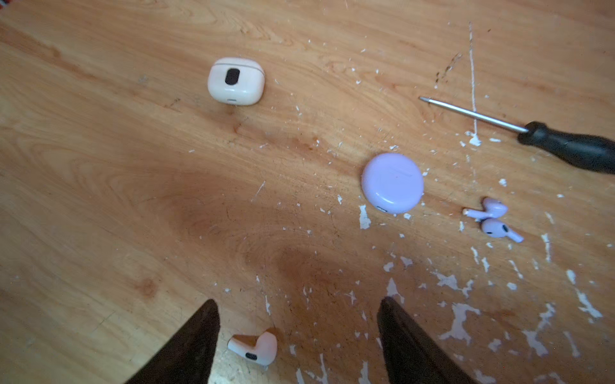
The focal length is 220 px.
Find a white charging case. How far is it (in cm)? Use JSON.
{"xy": [235, 82], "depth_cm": 20.2}
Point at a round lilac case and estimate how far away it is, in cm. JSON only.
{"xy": [391, 179], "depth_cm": 17.5}
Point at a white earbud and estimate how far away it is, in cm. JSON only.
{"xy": [259, 354], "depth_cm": 14.7}
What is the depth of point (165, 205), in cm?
18.3
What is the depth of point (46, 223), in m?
0.175
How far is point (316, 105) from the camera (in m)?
0.224
